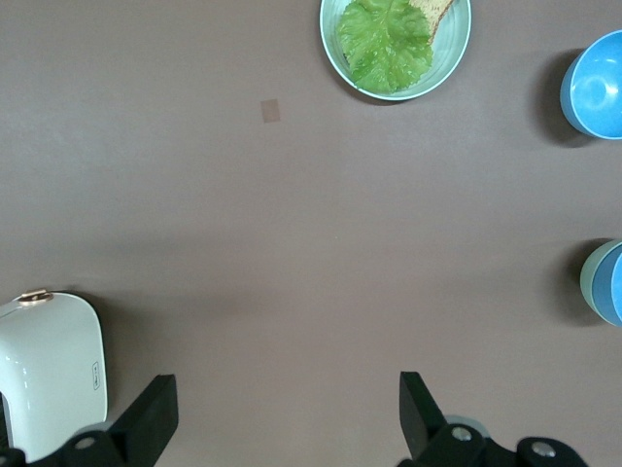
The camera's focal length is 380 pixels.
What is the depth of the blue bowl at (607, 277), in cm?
52.8
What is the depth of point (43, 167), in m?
0.525
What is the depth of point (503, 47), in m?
0.518
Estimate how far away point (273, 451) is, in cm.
61.5
